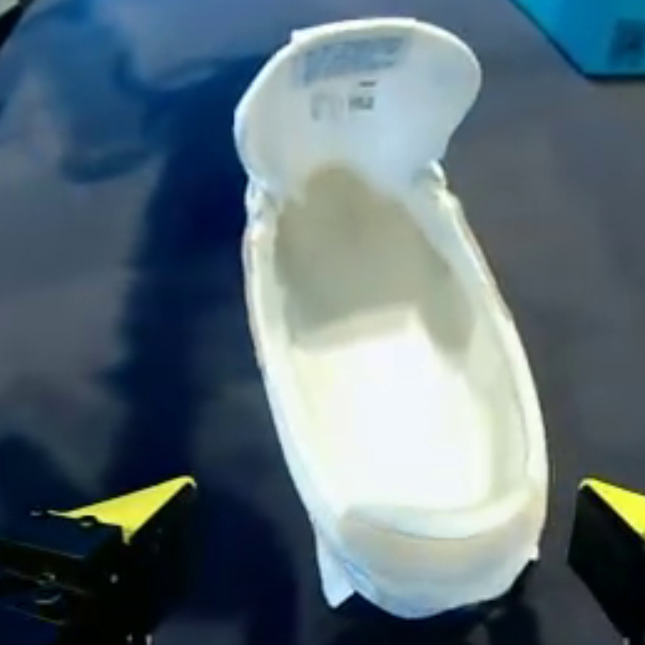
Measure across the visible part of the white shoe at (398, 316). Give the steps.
Actual size ≈ 8.4 cm
Edges: (255, 342), (502, 299)
Size in pixels = √((502 - 255)² + (342 - 299)²) = 251 px
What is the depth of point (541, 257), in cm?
30.1
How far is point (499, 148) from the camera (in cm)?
35.5
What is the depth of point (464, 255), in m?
0.183
